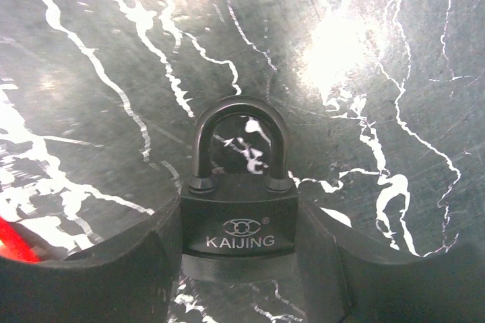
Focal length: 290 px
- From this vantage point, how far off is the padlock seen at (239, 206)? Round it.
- I'd say 13 centimetres.
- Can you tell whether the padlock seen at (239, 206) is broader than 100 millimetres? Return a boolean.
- false
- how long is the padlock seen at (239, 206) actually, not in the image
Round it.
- Maybe 9 centimetres.
